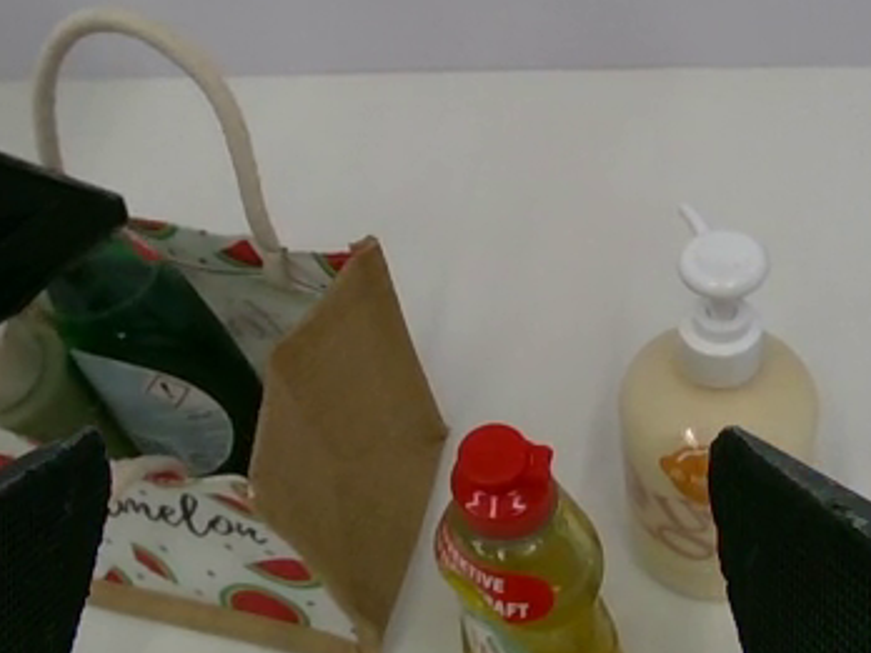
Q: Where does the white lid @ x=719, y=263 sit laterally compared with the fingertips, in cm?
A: right: 10.3 centimeters
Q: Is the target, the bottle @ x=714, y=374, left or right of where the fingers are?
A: right
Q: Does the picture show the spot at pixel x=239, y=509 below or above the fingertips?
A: below
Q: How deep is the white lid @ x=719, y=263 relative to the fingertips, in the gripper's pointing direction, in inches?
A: 5.7 inches
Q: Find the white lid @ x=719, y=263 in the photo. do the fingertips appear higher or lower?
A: lower
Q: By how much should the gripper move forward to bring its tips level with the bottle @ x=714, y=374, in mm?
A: 133 millimeters
